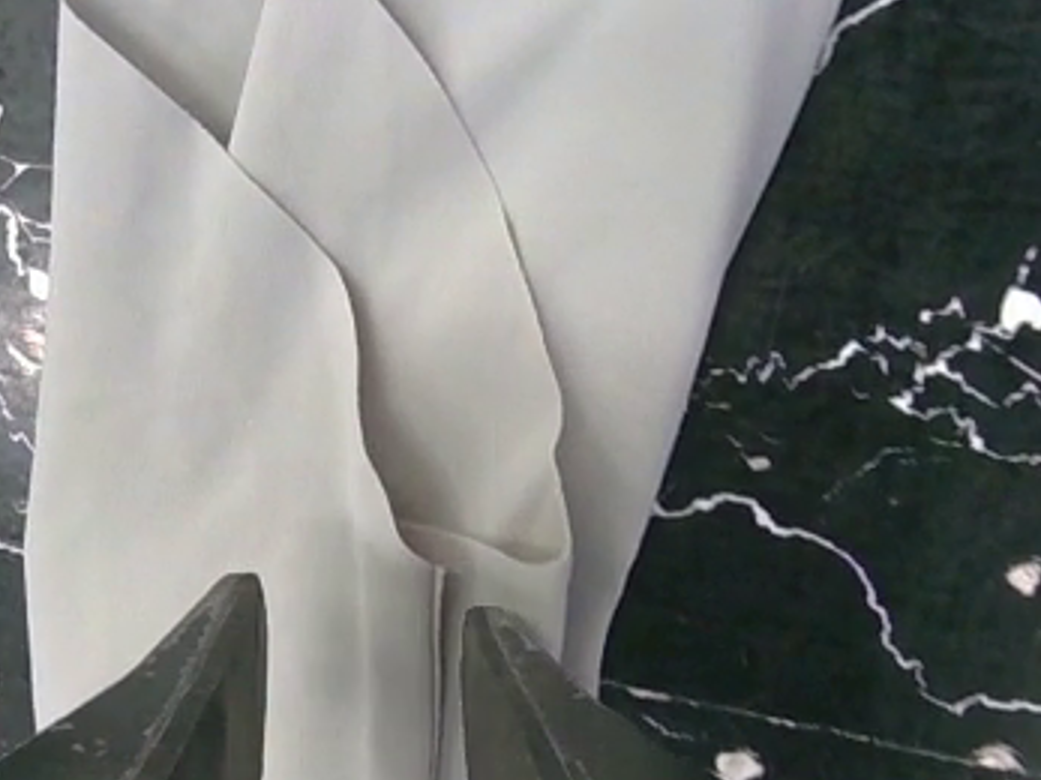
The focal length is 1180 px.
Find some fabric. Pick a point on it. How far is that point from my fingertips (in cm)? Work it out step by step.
Where the fingertips would meet: pixel (348, 631), depth ~ 14.9 cm
Fabric: pixel (427, 106), depth ~ 16.3 cm
Forward = object depth - fingertip depth = 16.3 - 14.9 = 1.4 cm
Right of the fingertips ~ 1.1 cm
Down from the fingertips ~ -7.1 cm
Distance = sqrt(forward**2 + right**2 + down**2) = sqrt(1.4**2 + 1.1**2 + (-7.1)**2) = 7.3 cm
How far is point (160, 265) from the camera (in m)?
0.174
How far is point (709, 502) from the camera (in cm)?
17.1
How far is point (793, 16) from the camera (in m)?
0.151
